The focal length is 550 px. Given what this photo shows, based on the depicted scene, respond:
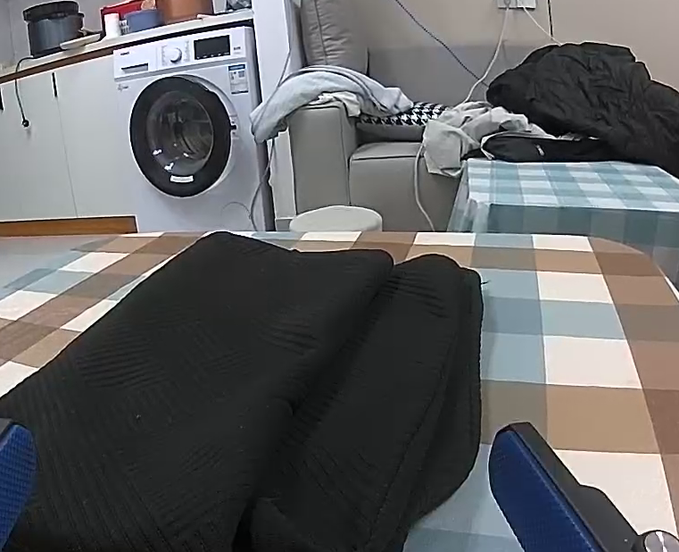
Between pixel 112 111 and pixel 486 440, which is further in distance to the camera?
pixel 112 111

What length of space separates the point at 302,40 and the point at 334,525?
2.20m

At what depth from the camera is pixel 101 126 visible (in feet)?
7.94

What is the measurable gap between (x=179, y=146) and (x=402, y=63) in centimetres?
112.7

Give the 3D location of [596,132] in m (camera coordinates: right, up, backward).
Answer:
(0.871, 0.466, -1.654)

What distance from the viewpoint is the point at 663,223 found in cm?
106.4

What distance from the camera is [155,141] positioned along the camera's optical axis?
2265 mm

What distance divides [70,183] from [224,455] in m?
2.80

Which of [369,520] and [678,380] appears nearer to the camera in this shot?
[369,520]

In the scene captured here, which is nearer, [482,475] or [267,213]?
[482,475]

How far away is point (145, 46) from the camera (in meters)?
2.15

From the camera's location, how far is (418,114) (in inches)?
80.75

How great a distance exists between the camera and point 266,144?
7.071ft

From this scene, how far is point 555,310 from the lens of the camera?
1.352ft

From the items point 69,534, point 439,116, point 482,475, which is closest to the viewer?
point 69,534

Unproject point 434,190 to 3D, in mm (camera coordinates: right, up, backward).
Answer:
(335, 295, -1901)

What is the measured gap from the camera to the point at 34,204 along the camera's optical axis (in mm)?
2689

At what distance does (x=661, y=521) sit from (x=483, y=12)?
8.594 feet

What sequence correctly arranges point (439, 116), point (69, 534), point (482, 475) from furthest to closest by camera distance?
point (439, 116) → point (482, 475) → point (69, 534)

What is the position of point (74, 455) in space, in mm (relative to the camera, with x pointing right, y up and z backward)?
(-104, -73, -194)

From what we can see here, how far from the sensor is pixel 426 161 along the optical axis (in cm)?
186.0

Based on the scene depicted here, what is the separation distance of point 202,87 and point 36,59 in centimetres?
107.5

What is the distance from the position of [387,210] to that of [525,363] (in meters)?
1.63
